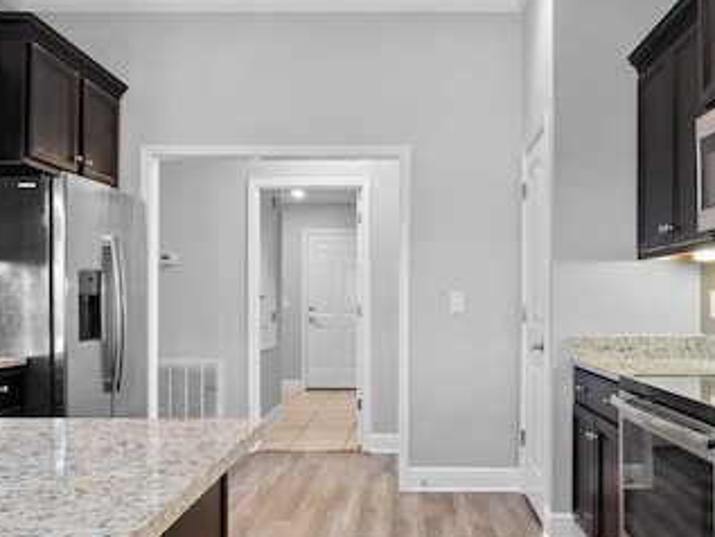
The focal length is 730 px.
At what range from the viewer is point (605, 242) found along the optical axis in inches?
129

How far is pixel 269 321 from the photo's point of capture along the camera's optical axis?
684cm

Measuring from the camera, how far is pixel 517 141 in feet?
13.7

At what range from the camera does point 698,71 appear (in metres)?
2.56

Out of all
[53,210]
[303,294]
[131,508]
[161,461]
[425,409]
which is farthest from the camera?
[303,294]

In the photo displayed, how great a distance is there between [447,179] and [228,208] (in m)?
1.98

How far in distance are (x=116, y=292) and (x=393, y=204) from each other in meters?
2.74

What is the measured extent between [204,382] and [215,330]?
15.2 inches

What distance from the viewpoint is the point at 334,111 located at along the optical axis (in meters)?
4.30

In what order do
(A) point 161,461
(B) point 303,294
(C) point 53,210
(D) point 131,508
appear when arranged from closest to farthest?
1. (D) point 131,508
2. (A) point 161,461
3. (C) point 53,210
4. (B) point 303,294

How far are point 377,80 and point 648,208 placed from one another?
1836 millimetres

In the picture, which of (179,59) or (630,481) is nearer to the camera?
(630,481)

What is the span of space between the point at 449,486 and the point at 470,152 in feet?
6.29

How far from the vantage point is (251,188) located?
218 inches

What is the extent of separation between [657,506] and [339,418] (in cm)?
498

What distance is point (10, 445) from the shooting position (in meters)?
1.20

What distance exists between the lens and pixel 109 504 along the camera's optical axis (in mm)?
855

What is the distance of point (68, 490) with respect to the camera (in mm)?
912

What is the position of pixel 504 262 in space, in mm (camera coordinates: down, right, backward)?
(-31, 848, -4150)

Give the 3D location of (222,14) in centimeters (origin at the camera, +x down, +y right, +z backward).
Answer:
(-146, -77, -434)

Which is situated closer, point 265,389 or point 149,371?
point 149,371

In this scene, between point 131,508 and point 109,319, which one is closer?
point 131,508

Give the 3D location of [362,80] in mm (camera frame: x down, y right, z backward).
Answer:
(-1087, 37, -4284)
